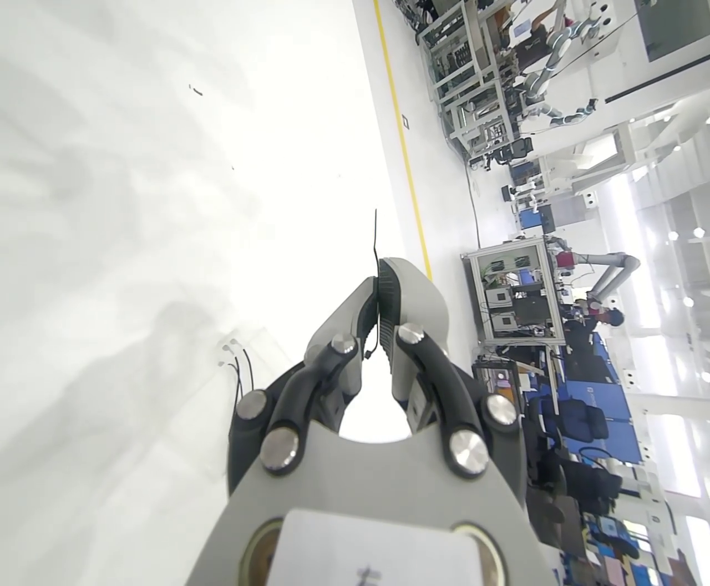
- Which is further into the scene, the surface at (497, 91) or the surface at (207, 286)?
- The surface at (497, 91).
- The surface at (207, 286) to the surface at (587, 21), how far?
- Around 14.2 feet.
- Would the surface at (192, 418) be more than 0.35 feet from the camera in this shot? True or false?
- True.
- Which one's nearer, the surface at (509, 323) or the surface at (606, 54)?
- The surface at (509, 323).
